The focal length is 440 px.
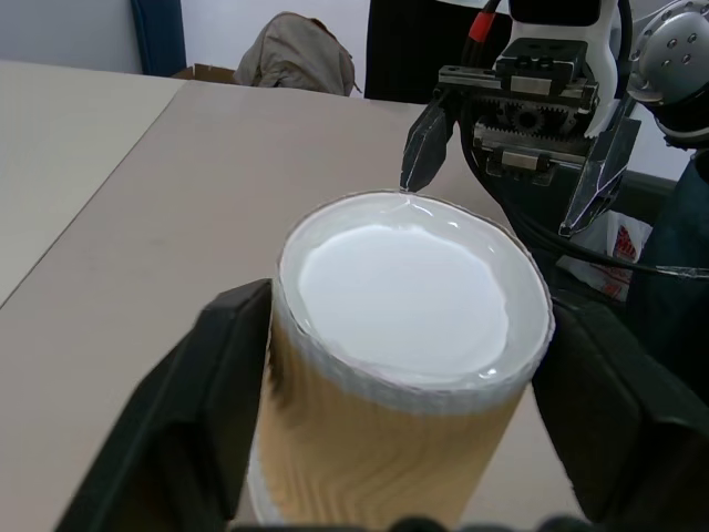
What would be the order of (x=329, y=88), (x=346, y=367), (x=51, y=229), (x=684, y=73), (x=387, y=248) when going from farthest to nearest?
(x=329, y=88), (x=51, y=229), (x=684, y=73), (x=387, y=248), (x=346, y=367)

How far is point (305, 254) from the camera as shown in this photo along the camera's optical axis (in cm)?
9.4

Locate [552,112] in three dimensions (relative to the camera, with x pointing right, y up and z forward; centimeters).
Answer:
(9.9, 7.7, 21.7)

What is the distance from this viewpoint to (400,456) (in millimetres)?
78

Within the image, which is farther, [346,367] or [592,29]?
[592,29]

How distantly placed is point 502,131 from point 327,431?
20.4cm

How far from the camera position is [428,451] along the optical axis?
0.078 meters

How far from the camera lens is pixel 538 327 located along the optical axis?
0.262 feet

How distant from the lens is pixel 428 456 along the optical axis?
79 mm

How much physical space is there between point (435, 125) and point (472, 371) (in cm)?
16.7

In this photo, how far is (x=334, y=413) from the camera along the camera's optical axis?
0.078 meters

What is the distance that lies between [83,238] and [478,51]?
12.39 inches

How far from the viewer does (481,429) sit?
0.259 feet

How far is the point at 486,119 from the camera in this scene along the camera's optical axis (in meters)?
0.238

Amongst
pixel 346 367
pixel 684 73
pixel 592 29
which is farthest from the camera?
pixel 684 73

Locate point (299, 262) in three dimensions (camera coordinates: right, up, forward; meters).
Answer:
(-0.011, 0.001, 0.092)

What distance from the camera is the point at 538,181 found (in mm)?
234

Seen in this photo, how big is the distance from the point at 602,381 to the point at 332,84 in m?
1.192

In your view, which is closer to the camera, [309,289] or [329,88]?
[309,289]

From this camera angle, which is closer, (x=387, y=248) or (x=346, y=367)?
(x=346, y=367)

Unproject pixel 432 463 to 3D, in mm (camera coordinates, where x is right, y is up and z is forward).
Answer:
(14, -36, 80)

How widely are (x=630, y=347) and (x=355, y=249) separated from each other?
5.5 cm

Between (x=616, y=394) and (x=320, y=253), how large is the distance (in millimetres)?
60
